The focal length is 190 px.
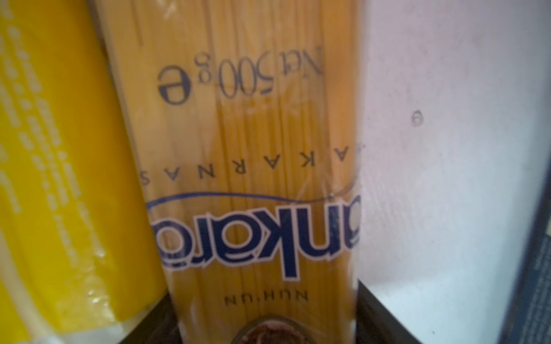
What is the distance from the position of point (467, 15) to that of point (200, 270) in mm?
127

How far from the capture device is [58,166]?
58 mm

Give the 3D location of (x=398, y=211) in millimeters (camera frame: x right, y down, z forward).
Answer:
(62, 17, 88)

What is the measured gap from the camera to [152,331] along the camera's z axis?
0.200ft

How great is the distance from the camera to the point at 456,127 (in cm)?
7.9

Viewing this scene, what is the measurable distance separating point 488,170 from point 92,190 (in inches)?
6.04

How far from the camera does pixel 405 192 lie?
8.6 centimetres

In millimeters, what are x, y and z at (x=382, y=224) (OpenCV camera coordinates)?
(55, 23, 90)

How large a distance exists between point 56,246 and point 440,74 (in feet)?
0.48

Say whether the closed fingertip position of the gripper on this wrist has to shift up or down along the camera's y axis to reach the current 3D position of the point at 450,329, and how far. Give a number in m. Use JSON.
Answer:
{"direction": "down", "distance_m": 0.028}

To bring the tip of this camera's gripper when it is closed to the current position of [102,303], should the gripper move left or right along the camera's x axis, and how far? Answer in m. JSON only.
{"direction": "left", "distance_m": 0.056}

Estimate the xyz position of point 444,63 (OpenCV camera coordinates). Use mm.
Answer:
(70, -39, 74)

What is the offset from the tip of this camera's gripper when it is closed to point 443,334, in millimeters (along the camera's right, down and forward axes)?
(97, 31, 8)

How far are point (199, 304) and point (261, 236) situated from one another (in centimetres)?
3.1

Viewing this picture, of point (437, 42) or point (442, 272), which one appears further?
point (442, 272)

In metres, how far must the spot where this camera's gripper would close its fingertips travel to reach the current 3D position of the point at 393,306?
0.07

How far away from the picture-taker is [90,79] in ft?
0.20

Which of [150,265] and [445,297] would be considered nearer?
[150,265]

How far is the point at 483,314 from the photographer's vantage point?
0.10 m

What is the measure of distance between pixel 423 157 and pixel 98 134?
0.12 m

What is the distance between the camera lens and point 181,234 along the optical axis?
0.06 m

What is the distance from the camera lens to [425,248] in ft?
0.30

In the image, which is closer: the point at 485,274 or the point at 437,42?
the point at 437,42

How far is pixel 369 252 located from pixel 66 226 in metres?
0.12

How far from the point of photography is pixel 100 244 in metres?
0.07
